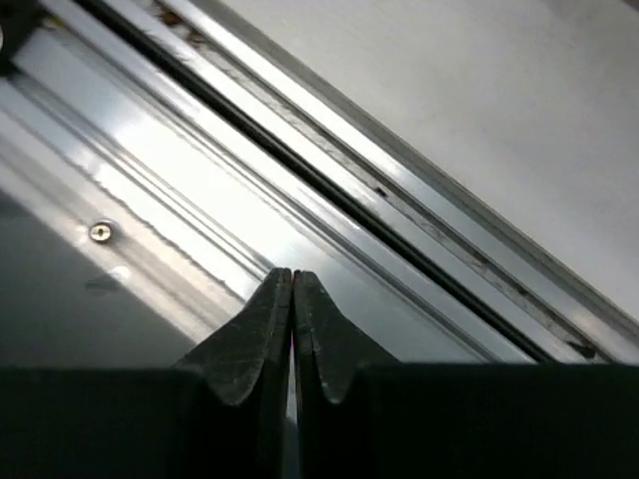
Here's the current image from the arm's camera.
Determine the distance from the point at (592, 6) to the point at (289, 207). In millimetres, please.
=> roughly 178mm
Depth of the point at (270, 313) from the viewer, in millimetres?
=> Estimated at 108mm.
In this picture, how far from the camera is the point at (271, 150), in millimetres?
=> 252mm.
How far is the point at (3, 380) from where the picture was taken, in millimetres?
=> 33mm, roughly.
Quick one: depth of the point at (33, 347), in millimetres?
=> I'd say 239mm.
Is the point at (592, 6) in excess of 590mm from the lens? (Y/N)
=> N
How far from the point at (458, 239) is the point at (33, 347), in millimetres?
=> Somewhere around 199mm.
